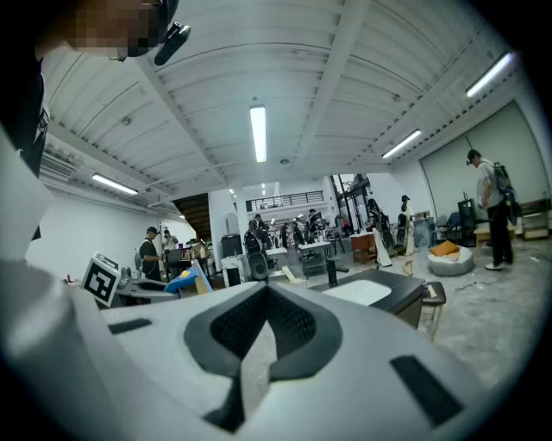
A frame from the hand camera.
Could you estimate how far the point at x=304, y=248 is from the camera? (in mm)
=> Around 2894 mm.
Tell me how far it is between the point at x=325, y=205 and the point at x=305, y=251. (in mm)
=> Around 2512 mm.
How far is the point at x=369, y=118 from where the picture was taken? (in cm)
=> Around 167.1 cm.
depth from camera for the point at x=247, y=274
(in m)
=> Around 3.035 m.
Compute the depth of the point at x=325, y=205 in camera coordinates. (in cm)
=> Around 470.8 cm.
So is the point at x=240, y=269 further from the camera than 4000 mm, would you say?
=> No.
